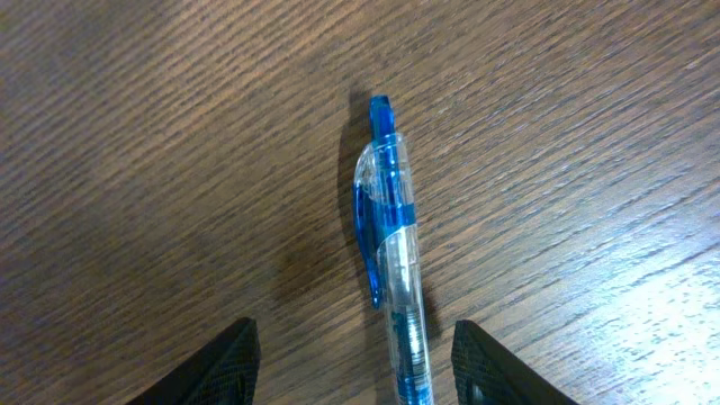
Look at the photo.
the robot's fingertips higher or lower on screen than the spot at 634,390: higher
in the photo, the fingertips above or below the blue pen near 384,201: below
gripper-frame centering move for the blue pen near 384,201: right by 0.7 cm; up by 3.3 cm
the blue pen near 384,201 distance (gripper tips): 3.6 cm
